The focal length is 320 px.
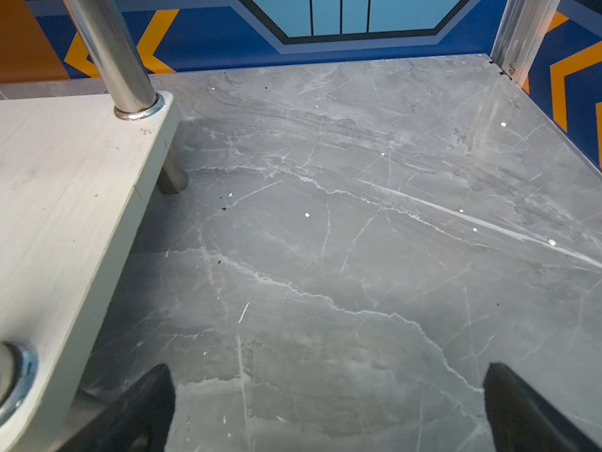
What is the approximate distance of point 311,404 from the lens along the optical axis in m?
0.164

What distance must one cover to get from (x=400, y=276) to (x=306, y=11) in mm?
334

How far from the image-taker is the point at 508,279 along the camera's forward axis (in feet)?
0.627

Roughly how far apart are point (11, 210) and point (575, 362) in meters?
0.292

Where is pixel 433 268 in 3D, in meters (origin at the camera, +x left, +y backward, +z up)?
(-0.086, -0.200, -0.025)

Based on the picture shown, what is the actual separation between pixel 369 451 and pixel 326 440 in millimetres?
20

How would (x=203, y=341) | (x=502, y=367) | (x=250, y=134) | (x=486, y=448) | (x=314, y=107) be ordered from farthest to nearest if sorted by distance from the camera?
(x=314, y=107) > (x=250, y=134) > (x=203, y=341) > (x=486, y=448) > (x=502, y=367)

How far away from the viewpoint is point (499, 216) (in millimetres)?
220

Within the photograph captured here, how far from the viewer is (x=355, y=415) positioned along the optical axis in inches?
6.24

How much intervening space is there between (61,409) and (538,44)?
1.711ft

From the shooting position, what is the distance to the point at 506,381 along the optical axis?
0.082 m

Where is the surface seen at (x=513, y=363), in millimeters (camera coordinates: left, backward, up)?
(-113, -164, -67)

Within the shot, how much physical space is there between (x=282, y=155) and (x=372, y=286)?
0.137 m

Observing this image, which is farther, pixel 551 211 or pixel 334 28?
pixel 334 28

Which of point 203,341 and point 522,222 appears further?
point 522,222

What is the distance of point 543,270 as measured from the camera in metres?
0.192

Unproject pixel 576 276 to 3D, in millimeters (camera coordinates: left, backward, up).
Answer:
(-174, -187, -29)

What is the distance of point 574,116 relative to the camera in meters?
0.322

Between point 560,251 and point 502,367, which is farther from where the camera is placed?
point 560,251

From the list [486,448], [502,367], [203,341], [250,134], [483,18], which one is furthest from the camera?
[483,18]

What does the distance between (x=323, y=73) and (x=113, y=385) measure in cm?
33.1

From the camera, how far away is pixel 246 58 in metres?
0.412

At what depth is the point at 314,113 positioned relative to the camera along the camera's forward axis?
31.3 centimetres
